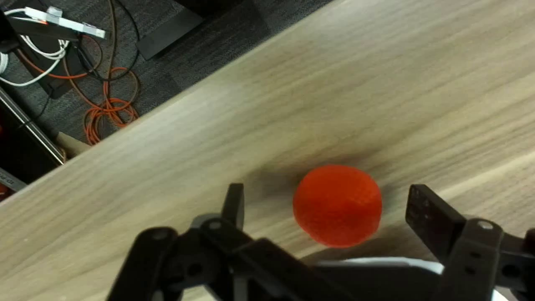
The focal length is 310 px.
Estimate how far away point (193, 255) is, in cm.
11.0
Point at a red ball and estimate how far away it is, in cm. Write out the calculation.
Pixel: (337, 197)
Endpoints: (293, 201), (381, 211)
Apparent size = √((381 - 293)² + (211 - 201)²) = 89 px
True size ≈ 4.2 cm
Depth = focal length · true size / apparent size = 310 · 4.2 / 89 = 14.6 cm
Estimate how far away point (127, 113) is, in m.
1.273
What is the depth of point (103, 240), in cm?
19.7
